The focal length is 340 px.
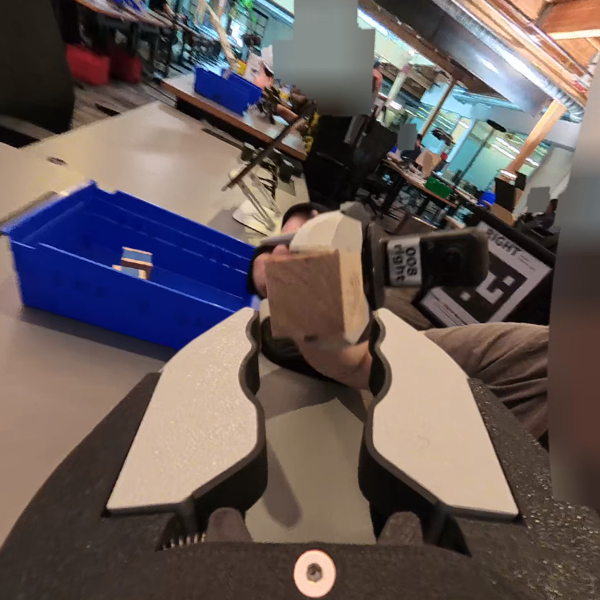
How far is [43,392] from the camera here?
36.0 centimetres

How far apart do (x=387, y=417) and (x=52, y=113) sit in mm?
1698

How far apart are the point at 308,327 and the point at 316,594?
0.375 ft

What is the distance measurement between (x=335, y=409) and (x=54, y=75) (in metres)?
1.557

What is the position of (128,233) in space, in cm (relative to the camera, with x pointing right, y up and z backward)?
(-27.5, 10.2, -59.2)

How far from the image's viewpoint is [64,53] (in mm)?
1401

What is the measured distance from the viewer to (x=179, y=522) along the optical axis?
2.32 inches

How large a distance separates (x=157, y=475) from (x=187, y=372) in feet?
0.104

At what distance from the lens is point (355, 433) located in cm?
49.3

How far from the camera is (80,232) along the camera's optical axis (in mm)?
555

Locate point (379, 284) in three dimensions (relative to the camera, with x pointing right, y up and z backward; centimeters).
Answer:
(6.8, 1.0, -28.4)

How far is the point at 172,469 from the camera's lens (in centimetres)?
6.6

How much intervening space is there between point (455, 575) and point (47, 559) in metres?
0.062

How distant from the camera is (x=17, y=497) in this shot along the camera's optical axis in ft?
0.912

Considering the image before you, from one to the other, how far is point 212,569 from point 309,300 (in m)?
0.114

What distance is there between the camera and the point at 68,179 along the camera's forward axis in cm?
74.2

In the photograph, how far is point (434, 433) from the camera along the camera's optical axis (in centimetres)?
7.2

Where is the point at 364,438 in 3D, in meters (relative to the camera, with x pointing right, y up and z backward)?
(0.015, -0.031, -0.071)
